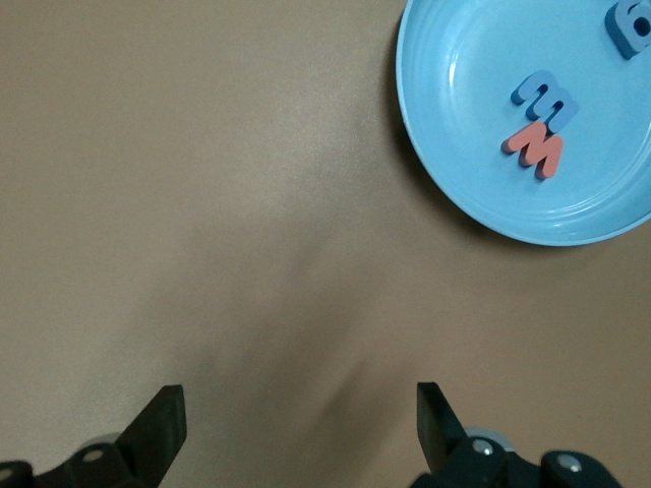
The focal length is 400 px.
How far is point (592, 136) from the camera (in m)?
0.25
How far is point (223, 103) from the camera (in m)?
0.23
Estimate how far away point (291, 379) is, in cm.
24.5
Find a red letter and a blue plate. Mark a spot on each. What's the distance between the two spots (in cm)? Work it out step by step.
Red letter: at (539, 149), depth ~ 23.6 cm
Blue plate: at (466, 51), depth ~ 23.8 cm
Difference in the image plane ~ 7.5 cm
Depth difference = 23.8 - 23.6 = 0.2 cm
Straight-line distance = sqrt(difference in the image plane**2 + depth difference**2) = sqrt(7.5**2 + 0.2**2) = 7.5 cm
